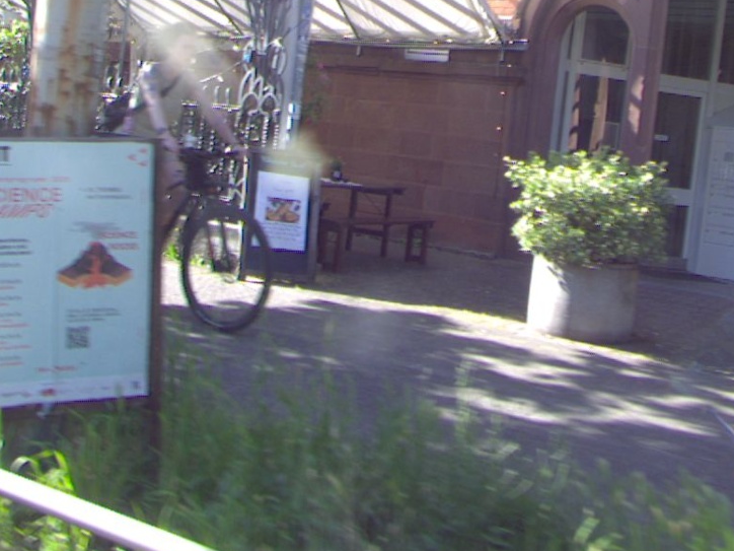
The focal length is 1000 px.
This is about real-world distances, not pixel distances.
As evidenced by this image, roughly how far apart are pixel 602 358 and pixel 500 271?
4136 mm

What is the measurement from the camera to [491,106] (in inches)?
444

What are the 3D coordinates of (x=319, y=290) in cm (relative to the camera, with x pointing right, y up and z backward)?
(-35, -10, -779)

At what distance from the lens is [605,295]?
21.9ft

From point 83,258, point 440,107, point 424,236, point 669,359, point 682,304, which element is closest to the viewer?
point 83,258

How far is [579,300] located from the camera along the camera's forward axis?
22.0ft

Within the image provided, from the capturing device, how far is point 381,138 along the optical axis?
12113 millimetres

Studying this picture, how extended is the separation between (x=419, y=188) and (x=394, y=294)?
3.99 meters

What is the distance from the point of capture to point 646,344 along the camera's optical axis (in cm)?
702

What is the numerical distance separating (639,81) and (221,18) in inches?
225

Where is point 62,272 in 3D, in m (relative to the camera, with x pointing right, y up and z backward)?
(-1.00, 0.02, -3.38)

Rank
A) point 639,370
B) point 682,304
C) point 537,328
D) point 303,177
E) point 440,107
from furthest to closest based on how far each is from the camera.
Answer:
point 440,107 → point 682,304 → point 303,177 → point 537,328 → point 639,370

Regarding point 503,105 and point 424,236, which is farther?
point 503,105

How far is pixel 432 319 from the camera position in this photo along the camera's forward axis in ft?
23.1

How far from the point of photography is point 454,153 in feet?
37.9

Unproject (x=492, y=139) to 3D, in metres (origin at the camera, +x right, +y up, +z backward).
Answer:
(1.44, 1.50, -11.28)

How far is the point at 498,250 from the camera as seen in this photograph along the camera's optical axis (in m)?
11.3

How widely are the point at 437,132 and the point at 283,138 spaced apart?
148 inches

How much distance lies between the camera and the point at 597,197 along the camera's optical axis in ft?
21.3

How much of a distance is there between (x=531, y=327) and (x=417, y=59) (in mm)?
5911

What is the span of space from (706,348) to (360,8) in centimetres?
625

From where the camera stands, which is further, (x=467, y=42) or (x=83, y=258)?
(x=467, y=42)

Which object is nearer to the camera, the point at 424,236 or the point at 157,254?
the point at 157,254
